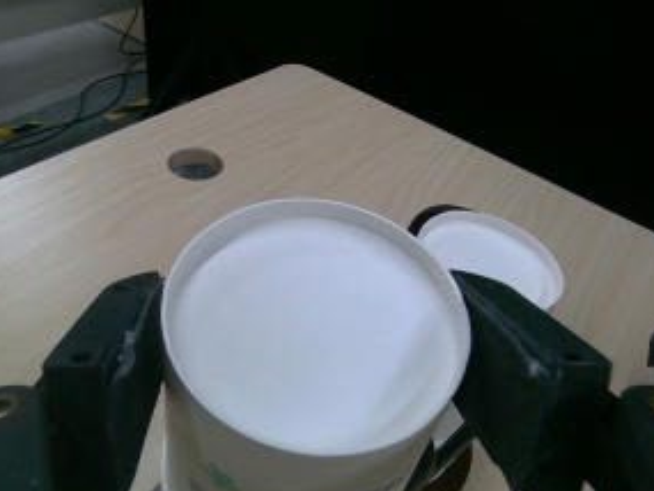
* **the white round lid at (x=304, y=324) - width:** 60 millimeters
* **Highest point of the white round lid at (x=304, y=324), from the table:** 186 millimeters
